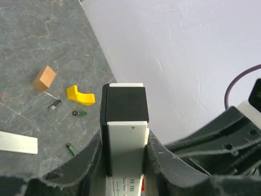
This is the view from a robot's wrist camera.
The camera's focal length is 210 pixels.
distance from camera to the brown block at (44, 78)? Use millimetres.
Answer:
Looks like 412 millimetres.
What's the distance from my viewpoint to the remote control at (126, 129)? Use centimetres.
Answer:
It's roughly 10.0 centimetres from the lens.
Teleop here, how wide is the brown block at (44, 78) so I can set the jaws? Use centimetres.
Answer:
About 3.1 centimetres across.
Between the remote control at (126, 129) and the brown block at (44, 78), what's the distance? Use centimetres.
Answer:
My estimate is 35.7 centimetres.
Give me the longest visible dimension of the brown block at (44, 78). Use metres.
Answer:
About 0.053 metres, I think.
